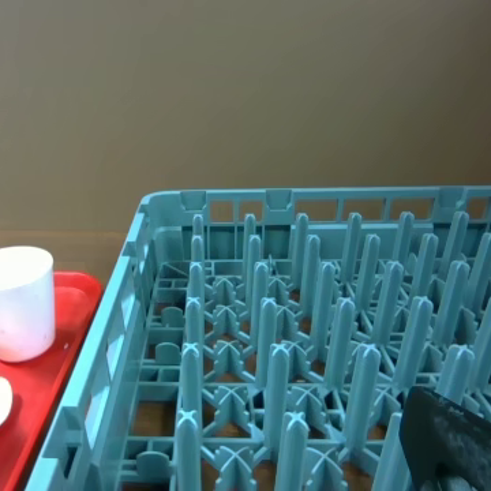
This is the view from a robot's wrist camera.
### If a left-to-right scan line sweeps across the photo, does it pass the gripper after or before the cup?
after

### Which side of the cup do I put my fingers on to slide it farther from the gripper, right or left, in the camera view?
right

